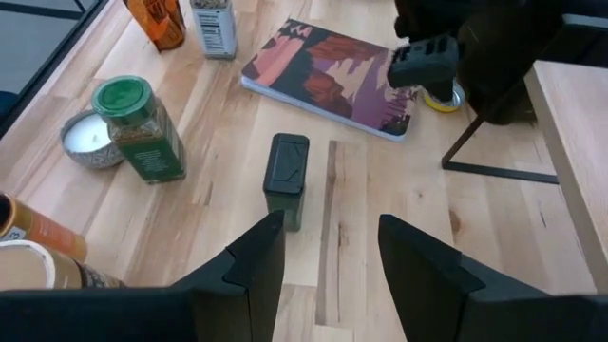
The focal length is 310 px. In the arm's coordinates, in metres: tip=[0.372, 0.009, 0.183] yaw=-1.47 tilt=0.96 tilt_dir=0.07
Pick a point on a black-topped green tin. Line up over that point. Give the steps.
Black-topped green tin: pixel (288, 180)
Spot straight below the gripper: (309, 317)
Gap right in the image ~ -0.020 m
Gap up in the image ~ 0.082 m
Image right, in the arm's axes = (cos(yaw), sin(yaw)) = (cos(-1.47), sin(-1.47)) = (0.101, -0.995)
Image up, in the arm's axes = (-sin(yaw), cos(yaw)) = (0.995, 0.101)
Move = gap right * image right + gap up * image up = -0.020 * (0.101, -0.995) + 0.082 * (0.995, 0.101) = (0.080, 0.028) m
New position = tip + move = (0.372, 0.009) + (0.080, 0.028) = (0.452, 0.037) m
Distance to move = sqrt(0.080**2 + 0.028**2) = 0.085 m
Already lined up (within 0.02 m)? 0.085 >= 0.02, so no
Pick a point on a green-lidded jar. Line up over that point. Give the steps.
Green-lidded jar: pixel (138, 128)
Spot straight below the gripper: (309, 317)
Gap right in the image ~ -0.145 m
Gap up in the image ~ 0.125 m
Image right, in the arm's axes = (cos(yaw), sin(yaw)) = (cos(-1.47), sin(-1.47)) = (0.101, -0.995)
Image up, in the arm's axes = (-sin(yaw), cos(yaw)) = (0.995, 0.101)
Move = gap right * image right + gap up * image up = -0.145 * (0.101, -0.995) + 0.125 * (0.995, 0.101) = (0.110, 0.157) m
New position = tip + move = (0.372, 0.009) + (0.110, 0.157) = (0.482, 0.166) m
Distance to move = sqrt(0.110**2 + 0.157**2) = 0.192 m
Already lined up (within 0.02 m)? 0.192 >= 0.02, so no
